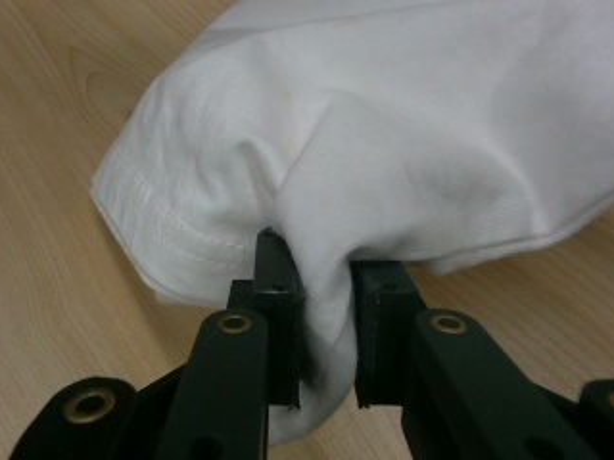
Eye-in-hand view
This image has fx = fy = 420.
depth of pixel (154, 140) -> 118 mm.
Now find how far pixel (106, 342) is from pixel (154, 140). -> 91 mm.
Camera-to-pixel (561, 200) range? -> 90 mm.
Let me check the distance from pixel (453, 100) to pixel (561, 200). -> 31 mm.
